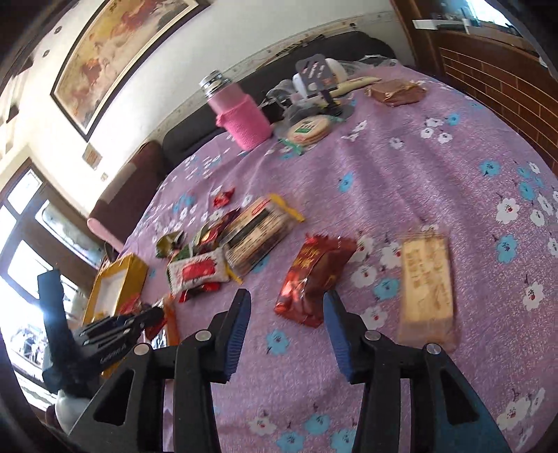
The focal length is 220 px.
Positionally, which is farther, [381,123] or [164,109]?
[164,109]

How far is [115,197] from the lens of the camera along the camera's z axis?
1163 mm

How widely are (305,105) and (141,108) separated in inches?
75.69

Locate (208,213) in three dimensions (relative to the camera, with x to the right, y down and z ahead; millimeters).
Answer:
(-127, -44, 341)

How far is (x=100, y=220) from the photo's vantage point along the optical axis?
1034mm

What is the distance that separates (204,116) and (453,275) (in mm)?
1706

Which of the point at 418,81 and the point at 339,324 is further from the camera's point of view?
the point at 418,81

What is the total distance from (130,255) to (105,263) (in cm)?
256.4

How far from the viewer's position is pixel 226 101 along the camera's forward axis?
13.14 inches

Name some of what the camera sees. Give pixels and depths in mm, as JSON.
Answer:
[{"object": "dark red foil packet", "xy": [314, 275], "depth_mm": 148}, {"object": "brown packet", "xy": [394, 91], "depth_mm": 246}, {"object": "tan wafer bar", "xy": [425, 285], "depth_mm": 121}, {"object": "phone stand", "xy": [317, 76], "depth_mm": 296}]

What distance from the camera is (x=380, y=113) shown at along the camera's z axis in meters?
0.266

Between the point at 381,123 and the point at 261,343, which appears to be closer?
the point at 261,343

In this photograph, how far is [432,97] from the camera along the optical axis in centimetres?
21.9

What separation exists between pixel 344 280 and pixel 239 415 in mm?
146

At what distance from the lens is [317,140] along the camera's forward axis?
12.18 inches

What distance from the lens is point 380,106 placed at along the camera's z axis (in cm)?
27.8

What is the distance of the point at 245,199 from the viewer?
0.300 m

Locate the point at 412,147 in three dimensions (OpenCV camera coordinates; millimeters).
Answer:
(148, -108, 201)
